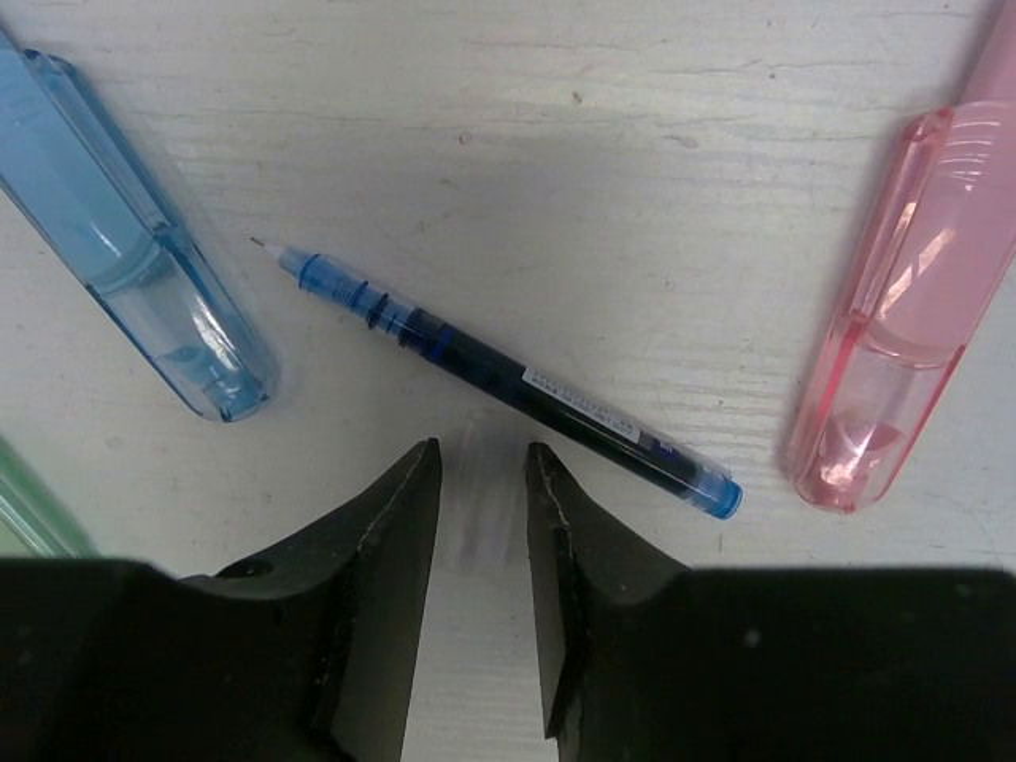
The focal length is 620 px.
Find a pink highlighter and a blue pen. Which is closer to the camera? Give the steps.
Pink highlighter: at (937, 246), depth ≈ 11.9 cm
Blue pen: at (548, 400), depth ≈ 14.0 cm
Comparison: 11.9 < 14.0
Answer: pink highlighter
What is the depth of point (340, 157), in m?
0.13
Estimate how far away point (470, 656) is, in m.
0.17
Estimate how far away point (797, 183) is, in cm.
12.8
